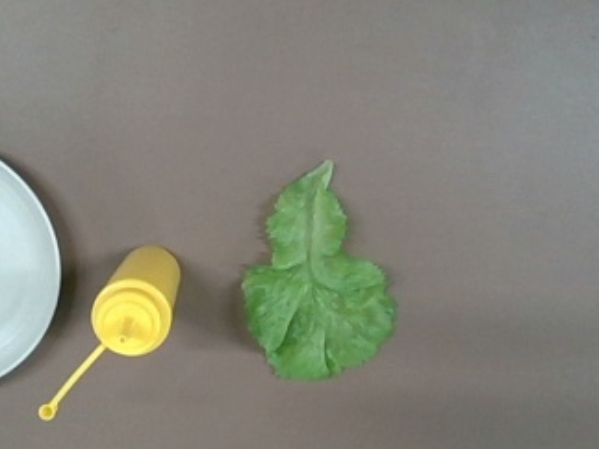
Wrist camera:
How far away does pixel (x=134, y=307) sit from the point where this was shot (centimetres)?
Maybe 41.0 cm.

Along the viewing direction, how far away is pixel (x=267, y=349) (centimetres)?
Looks like 55.4 cm.

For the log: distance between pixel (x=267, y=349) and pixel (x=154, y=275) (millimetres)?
Around 129 mm, point to point.

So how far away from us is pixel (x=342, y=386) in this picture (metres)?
About 0.586 m from the camera.

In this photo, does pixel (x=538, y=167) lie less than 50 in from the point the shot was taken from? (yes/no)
Yes

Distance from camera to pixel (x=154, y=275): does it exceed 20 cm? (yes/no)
Yes

